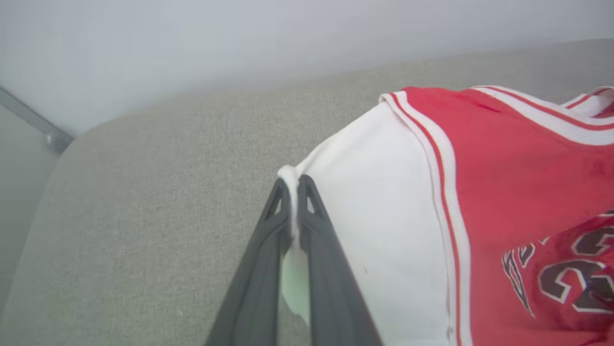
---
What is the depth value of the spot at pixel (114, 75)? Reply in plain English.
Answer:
Depth: 16.8 in.
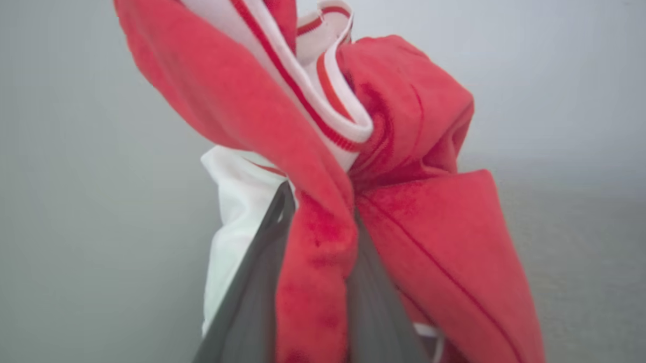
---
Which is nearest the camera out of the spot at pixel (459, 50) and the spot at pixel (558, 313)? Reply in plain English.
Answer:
The spot at pixel (558, 313) is nearer.
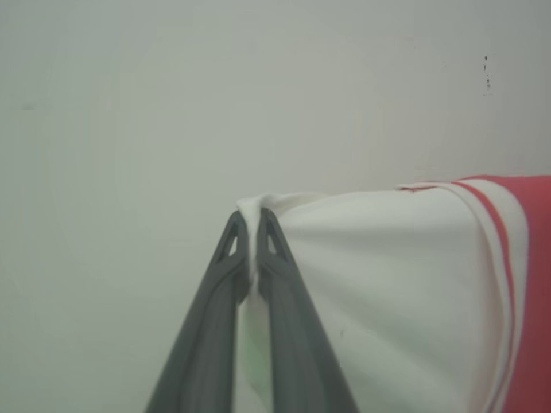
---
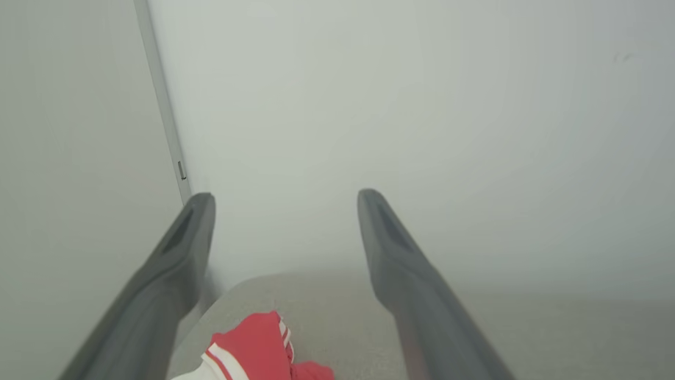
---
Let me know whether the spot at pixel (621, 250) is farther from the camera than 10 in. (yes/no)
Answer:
Yes.
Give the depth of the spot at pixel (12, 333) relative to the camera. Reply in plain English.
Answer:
Somewhere near 14.4 in.
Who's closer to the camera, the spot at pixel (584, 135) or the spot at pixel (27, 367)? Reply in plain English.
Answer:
The spot at pixel (27, 367), by the look of it.
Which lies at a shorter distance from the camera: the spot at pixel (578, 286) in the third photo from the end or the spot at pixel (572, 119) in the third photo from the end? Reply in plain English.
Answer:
The spot at pixel (578, 286) in the third photo from the end is nearer the lens.
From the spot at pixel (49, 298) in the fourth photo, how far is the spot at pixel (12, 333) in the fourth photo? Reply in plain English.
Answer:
Straight line: 2.0 in.
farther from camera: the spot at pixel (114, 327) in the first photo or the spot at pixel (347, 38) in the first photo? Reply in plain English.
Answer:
the spot at pixel (347, 38) in the first photo
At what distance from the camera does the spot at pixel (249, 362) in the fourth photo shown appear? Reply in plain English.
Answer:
It's 10.8 in away.
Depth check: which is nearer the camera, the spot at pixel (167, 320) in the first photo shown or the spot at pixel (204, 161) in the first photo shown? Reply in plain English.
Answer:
The spot at pixel (167, 320) in the first photo shown is closer to the camera.
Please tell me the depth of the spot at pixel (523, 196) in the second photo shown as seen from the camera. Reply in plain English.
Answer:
Close to 19.0 in.
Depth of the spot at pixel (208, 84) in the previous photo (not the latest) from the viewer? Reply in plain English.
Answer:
Looks like 15.3 in.
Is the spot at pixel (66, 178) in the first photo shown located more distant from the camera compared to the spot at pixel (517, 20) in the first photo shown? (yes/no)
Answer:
No.
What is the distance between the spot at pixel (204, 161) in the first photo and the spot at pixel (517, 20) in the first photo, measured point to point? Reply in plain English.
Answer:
Around 27.5 in, point to point.
